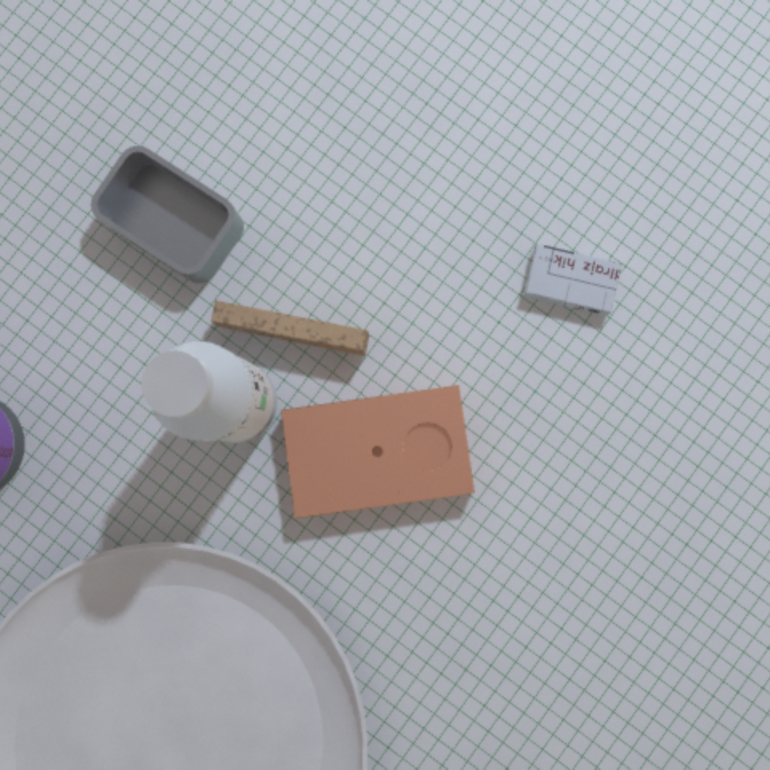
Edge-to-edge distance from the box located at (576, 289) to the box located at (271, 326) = 9.8cm
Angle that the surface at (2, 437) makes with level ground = 90°
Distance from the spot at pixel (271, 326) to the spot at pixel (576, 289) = 18.4cm
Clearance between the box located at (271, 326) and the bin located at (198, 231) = 1.9cm
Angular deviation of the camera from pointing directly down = 5°
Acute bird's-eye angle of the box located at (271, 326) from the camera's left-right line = 11°
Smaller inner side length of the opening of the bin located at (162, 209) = 4.4cm
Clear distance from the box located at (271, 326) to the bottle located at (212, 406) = 1.8cm
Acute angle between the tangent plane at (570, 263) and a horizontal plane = 0°
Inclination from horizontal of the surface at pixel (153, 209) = 0°
